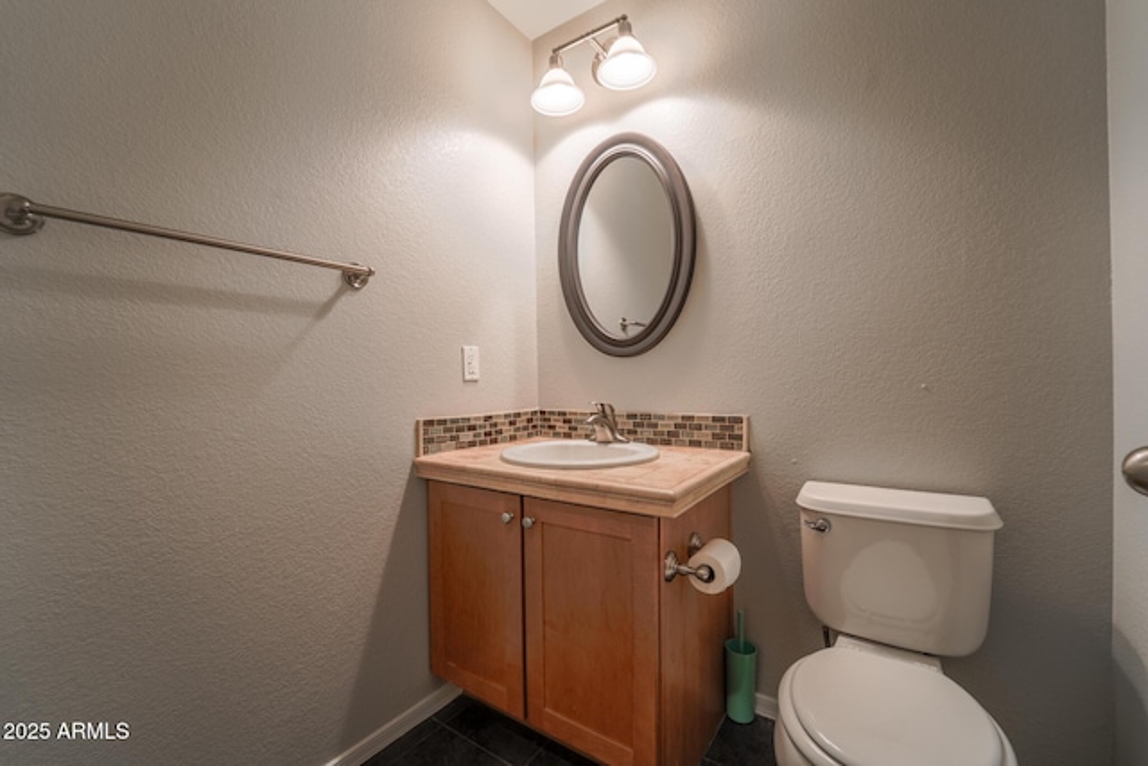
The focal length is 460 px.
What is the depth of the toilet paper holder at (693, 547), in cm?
103.6
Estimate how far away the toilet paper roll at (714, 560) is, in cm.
104.5
